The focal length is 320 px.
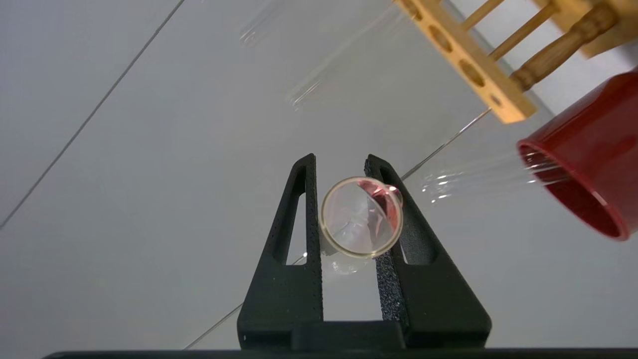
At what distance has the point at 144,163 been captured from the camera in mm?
517

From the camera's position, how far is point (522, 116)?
0.19 m

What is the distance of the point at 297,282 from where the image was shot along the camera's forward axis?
0.252 ft

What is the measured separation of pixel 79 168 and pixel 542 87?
68.9cm

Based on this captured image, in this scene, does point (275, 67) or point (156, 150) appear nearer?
point (275, 67)

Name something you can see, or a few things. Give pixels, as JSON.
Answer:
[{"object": "dark red cup", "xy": [583, 190]}]

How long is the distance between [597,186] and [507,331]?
0.34m

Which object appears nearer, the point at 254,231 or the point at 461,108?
the point at 461,108

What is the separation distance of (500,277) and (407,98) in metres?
0.26

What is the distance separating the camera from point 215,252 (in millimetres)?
512

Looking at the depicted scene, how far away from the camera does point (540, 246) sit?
1.301 feet

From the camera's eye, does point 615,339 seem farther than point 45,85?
No

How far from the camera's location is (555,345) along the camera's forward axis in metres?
0.41

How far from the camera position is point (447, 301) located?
0.07m

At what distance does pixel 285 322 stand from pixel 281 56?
42.7 centimetres

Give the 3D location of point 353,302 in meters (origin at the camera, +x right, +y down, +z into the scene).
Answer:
(0.054, 0.182, 0.468)

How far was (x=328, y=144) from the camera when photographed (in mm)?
445

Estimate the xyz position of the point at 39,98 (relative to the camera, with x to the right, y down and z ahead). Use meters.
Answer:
(-0.471, -0.134, 0.541)
